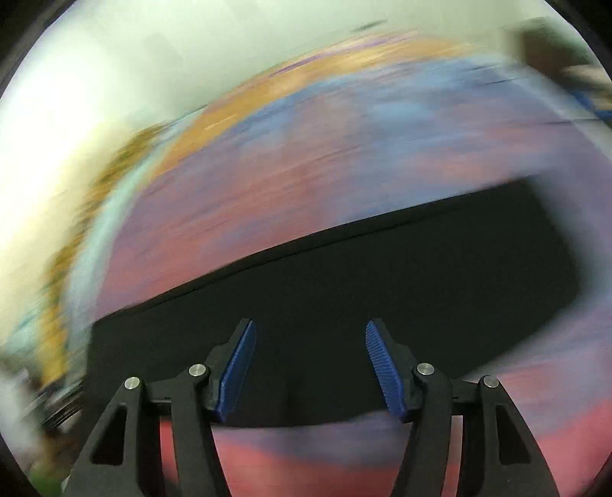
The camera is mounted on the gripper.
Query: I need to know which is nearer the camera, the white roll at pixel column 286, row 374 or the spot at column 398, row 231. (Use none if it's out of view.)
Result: none
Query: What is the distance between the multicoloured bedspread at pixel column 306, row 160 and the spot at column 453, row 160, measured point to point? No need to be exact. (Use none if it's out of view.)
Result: Roughly 0.20 meters
